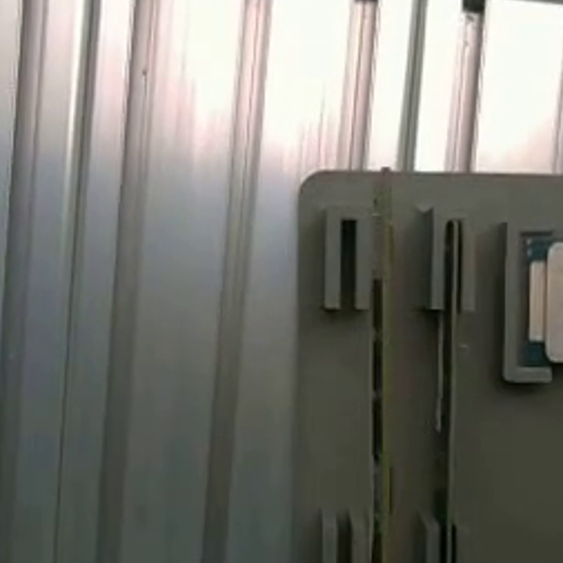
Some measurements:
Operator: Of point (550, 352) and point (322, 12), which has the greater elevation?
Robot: point (550, 352)
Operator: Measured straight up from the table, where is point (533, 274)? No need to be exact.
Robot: around 0.02 m
